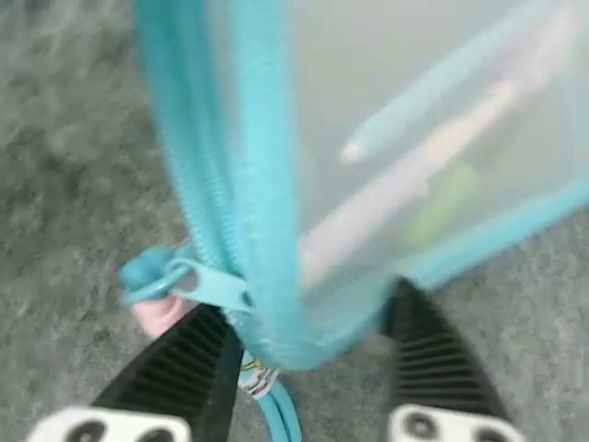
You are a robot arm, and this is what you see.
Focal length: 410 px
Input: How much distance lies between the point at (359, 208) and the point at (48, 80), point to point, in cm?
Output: My estimate is 13.0 centimetres.
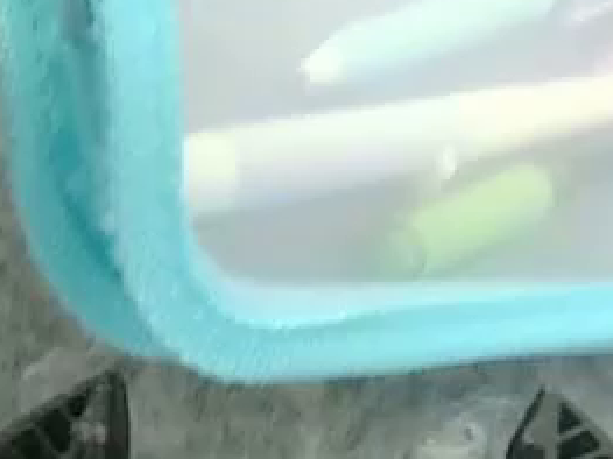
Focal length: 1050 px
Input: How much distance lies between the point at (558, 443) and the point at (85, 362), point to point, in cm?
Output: My estimate is 9.5 centimetres.
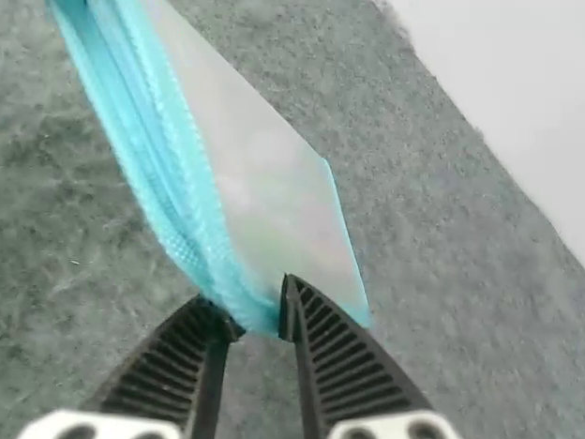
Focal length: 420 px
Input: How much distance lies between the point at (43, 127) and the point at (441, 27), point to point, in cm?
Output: My estimate is 39.7 centimetres.
